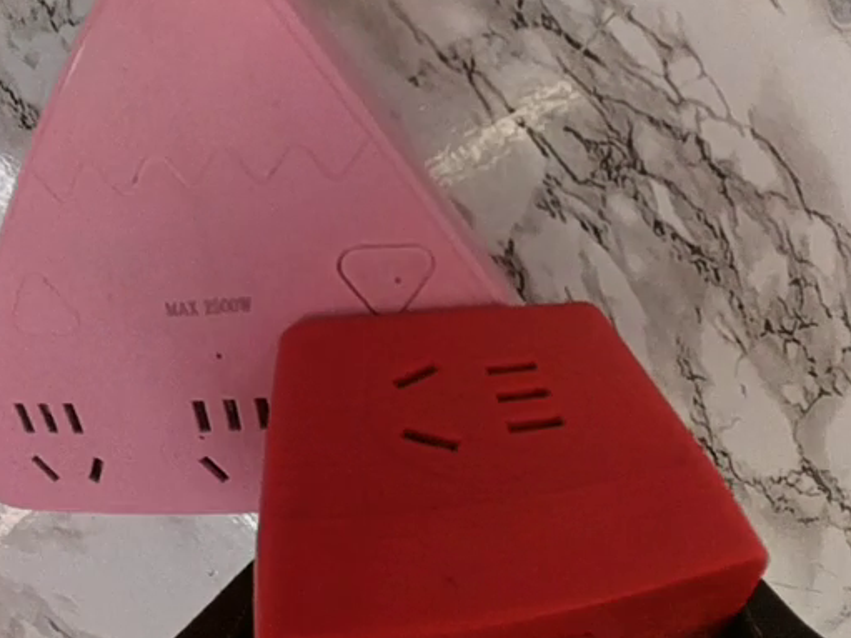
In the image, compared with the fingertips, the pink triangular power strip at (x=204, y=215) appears higher.
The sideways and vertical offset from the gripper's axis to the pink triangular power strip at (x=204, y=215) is 2 inches to the left and 2 inches up.
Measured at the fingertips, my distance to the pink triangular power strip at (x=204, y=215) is 3 inches.
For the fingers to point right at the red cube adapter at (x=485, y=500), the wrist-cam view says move up.
